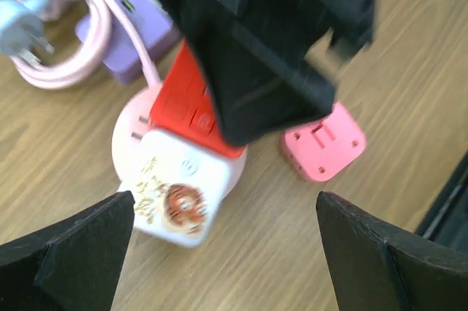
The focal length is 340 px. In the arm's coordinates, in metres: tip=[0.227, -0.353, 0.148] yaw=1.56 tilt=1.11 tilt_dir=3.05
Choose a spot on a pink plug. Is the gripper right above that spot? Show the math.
Pink plug: at (320, 148)
Where the gripper would land: (216, 205)
Offset right in the image ≈ 0.096 m
Offset up in the image ≈ 0.055 m
Image right, in the arm's axes = (cos(yaw), sin(yaw)) = (cos(1.56), sin(1.56)) = (0.011, 1.000)
Image up, in the arm's axes = (-sin(yaw), cos(yaw)) = (-1.000, 0.011)
Move = offset right × image right + offset up × image up = 0.096 × (0.011, 1.000) + 0.055 × (-1.000, 0.011) = (-0.054, 0.097) m
New position = tip + move = (0.227, -0.353) + (-0.054, 0.097) = (0.173, -0.256) m
Length of the move = √((-0.054)² + 0.097²) = 0.111 m
Lined up (within 0.02 m)? 0.111 ≥ 0.02, so no
